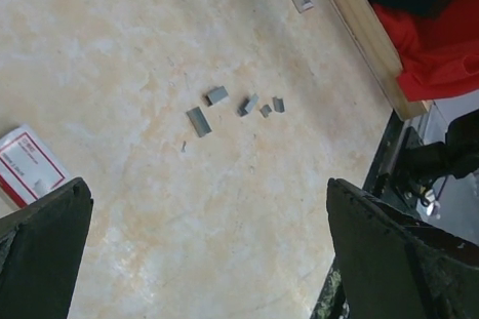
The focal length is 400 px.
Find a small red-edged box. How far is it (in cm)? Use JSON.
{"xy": [18, 162], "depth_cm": 26.8}
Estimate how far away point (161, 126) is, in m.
0.379
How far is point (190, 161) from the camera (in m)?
0.389
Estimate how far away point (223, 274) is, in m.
0.374
